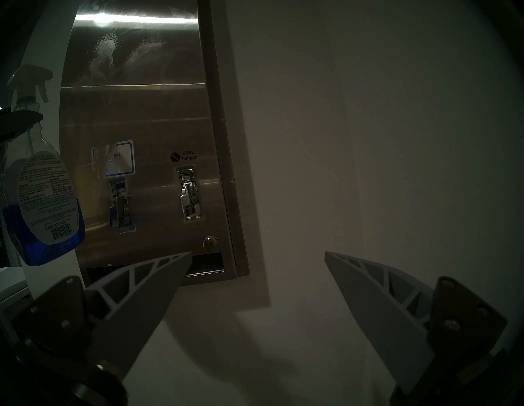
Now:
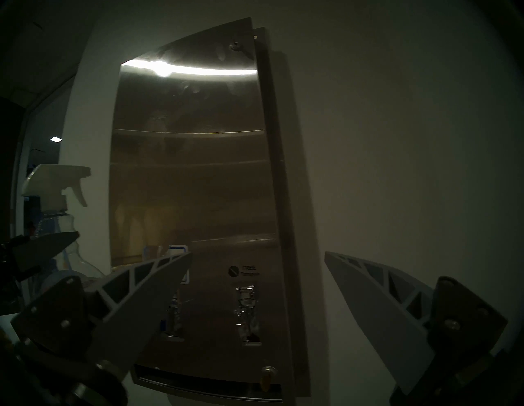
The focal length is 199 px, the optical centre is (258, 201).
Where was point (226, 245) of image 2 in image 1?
[167, 136]
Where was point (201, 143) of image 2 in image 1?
[145, 55]
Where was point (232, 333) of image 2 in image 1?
[177, 211]
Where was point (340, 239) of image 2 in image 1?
[264, 137]
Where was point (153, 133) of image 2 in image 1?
[102, 52]
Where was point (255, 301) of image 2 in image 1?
[195, 181]
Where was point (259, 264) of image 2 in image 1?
[197, 149]
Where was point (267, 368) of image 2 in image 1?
[208, 237]
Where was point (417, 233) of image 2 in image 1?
[325, 133]
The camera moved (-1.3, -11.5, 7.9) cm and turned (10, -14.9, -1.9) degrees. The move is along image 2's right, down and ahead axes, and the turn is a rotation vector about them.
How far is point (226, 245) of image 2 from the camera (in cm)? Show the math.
Match in image 1: (167, 136)
Lens distortion: small
Without the rotation = (167, 136) rotated by (-10, 14.9, 1.9) degrees = (228, 174)
Shift in y = 174 - 245 = -71 px
Pixels from centre = 174 - 201 = -27 px
Depth = (focal length * move down - pixels from centre * move ahead) / shift = (199 * (-11.5) - (-27) * 7.9) / (-71) = (-2288.5 - (-213.3)) / (-71) = -2075.2 / (-71) = 29.2 cm
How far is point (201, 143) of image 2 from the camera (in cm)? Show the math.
Match in image 1: (145, 55)
Lens distortion: too large to triangulate
Estimated depth: about 30.9 cm
